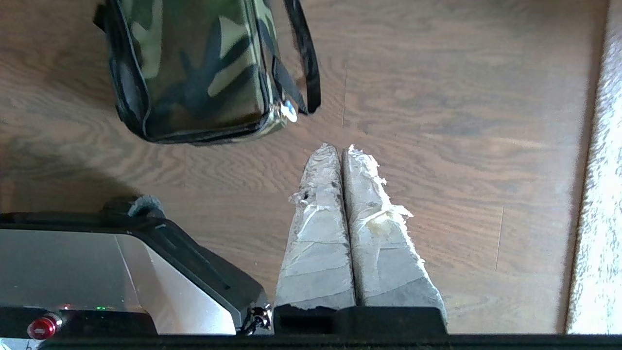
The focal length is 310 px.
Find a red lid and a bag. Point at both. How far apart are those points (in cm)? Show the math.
Red lid: pixel (42, 328), depth ≈ 36.7 cm
Bag: pixel (206, 89), depth ≈ 42.6 cm
Gap in the image plane ≈ 34.8 cm
Depth gap = 42.6 - 36.7 = 5.9 cm
Total distance = √(gap in the image plane² + depth gap²) = √(34.8² + 5.9²) = 35.3 cm
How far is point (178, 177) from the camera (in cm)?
61.0
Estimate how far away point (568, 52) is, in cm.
56.0
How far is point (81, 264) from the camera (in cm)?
36.3
